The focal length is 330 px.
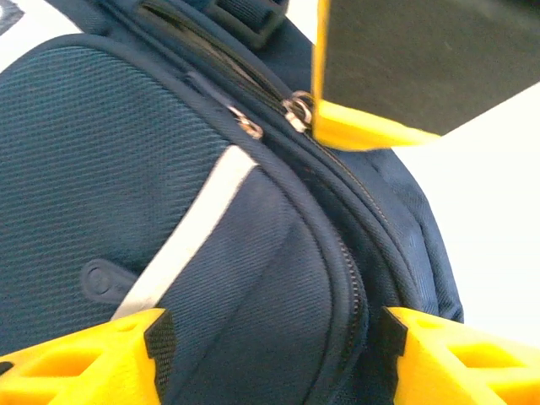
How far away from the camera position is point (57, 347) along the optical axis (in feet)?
0.230

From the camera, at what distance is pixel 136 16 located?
115 millimetres

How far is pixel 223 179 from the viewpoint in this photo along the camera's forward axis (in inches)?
3.91

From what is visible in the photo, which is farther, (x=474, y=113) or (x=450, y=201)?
(x=450, y=201)

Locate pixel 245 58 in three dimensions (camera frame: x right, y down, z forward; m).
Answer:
(-0.009, -0.051, 0.117)

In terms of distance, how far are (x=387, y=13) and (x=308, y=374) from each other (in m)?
0.095

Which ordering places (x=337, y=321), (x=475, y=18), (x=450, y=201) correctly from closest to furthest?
(x=475, y=18), (x=337, y=321), (x=450, y=201)

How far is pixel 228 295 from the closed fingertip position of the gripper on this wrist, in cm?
1.6

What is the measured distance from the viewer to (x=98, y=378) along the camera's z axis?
0.194 ft

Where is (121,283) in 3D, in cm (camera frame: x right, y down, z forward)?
(-4.6, 2.5, 10.1)

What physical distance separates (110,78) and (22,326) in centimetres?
8.5

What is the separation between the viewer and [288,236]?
0.324 ft

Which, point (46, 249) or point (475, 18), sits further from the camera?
point (46, 249)

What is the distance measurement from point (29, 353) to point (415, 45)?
101 mm

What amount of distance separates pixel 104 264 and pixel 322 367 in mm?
73

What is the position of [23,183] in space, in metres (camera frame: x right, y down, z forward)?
(-0.081, -0.006, 0.108)

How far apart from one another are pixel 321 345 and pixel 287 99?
0.263 ft

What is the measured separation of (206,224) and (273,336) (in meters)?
0.039

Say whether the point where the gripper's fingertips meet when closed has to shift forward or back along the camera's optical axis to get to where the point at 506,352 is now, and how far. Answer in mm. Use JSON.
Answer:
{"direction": "back", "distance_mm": 28}

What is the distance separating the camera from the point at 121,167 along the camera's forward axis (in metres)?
0.105

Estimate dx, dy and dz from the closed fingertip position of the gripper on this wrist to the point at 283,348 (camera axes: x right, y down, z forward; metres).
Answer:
(0.002, 0.009, 0.005)

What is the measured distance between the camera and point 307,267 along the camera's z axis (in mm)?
98

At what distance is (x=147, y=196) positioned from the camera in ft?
0.338

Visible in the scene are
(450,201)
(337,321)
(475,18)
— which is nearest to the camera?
(475,18)

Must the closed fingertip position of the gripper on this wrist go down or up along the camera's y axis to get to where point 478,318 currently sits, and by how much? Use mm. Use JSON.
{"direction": "down", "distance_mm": 38}

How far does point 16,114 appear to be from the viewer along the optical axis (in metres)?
0.111

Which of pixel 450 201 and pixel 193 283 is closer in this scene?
pixel 193 283
